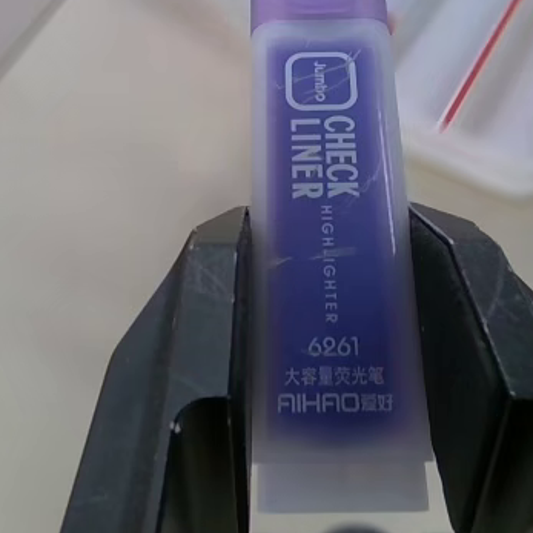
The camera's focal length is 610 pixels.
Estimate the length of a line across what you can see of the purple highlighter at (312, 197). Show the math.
Physical size ≈ 2.2 cm
Edges: (254, 198), (406, 196)
Size in the image = √((406 − 254)² + (198 − 196)²) = 152 px
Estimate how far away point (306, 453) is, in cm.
7.8
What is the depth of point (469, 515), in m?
0.067
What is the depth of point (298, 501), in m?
0.080
